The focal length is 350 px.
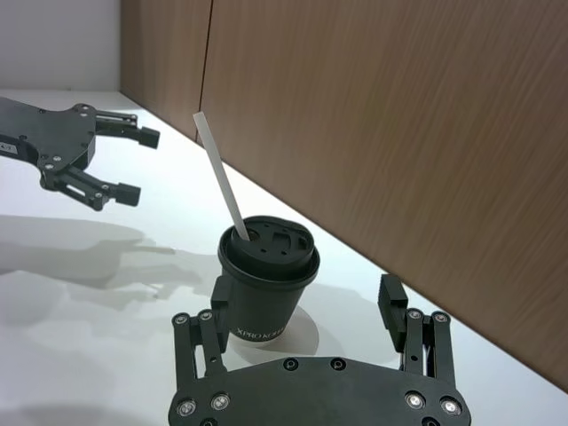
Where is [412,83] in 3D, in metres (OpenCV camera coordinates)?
(0.146, -0.148, 0.399)

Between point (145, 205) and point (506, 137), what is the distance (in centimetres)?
44.6

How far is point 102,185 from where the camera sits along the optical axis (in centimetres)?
28.1

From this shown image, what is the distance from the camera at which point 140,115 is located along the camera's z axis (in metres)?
0.765

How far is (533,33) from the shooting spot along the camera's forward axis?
0.309m

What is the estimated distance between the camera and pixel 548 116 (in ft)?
1.044

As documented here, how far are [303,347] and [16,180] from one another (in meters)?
0.432

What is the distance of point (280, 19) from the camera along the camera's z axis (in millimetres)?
504

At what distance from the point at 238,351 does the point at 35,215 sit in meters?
0.299

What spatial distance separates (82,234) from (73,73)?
561 mm

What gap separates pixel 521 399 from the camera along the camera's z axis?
348mm

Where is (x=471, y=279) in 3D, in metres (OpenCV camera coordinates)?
(0.221, 0.079, 0.411)

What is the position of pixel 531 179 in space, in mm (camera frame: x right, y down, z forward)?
(243, -33, 342)

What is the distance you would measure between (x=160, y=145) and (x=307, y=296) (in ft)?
1.378

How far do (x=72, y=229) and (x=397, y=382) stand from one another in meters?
0.416

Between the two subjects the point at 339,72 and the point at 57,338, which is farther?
the point at 339,72

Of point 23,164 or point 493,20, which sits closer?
point 493,20

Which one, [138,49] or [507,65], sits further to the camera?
[138,49]

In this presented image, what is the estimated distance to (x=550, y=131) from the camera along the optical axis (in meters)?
0.320

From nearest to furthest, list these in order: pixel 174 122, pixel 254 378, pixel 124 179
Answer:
pixel 254 378, pixel 124 179, pixel 174 122

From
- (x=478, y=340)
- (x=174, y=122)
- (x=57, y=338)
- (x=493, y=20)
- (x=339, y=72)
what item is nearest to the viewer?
(x=57, y=338)

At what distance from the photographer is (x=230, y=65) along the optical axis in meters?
0.604

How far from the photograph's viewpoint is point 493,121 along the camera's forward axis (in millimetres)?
350
